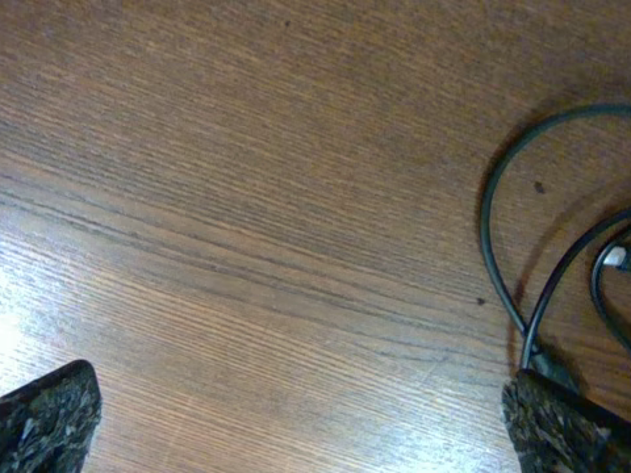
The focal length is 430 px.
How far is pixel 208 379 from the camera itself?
192mm

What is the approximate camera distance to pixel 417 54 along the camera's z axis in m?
0.16

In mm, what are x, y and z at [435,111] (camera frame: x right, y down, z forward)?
(46, -48, 162)

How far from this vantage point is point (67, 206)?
0.17 metres

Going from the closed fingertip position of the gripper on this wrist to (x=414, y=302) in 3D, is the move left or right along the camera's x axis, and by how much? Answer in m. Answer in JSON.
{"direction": "right", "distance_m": 0.044}

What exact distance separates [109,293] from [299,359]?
0.09 meters

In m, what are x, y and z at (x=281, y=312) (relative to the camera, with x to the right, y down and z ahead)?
(-0.014, 0.033, 0.184)

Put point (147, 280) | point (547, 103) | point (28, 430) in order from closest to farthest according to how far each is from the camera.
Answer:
point (28, 430) → point (547, 103) → point (147, 280)

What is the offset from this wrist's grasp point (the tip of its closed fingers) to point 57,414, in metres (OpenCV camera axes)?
(-0.046, -0.001, -0.017)

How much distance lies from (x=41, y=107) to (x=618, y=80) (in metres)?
0.22

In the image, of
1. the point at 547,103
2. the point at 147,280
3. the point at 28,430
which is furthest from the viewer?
the point at 147,280

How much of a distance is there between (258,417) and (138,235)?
9.8 centimetres

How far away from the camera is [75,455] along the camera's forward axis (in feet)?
0.28

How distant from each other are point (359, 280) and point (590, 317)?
100 mm

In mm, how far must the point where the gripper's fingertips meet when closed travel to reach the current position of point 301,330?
91

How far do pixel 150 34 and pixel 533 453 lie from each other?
0.18m

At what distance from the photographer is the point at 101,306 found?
0.607 feet

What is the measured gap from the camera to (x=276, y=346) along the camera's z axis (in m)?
0.19

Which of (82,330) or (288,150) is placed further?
(82,330)

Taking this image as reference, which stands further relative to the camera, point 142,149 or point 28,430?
point 142,149

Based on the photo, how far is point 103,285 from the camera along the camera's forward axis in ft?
0.60

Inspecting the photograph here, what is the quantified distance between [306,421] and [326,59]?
0.512 feet

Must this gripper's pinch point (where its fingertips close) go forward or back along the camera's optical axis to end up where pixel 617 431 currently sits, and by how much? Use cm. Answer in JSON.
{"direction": "back", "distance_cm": 2.8}

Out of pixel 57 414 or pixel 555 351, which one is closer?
pixel 57 414

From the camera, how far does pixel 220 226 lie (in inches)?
6.91

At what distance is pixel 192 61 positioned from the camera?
0.16m

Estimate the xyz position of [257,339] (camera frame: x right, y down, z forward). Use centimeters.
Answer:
(-2.6, 4.5, 18.7)
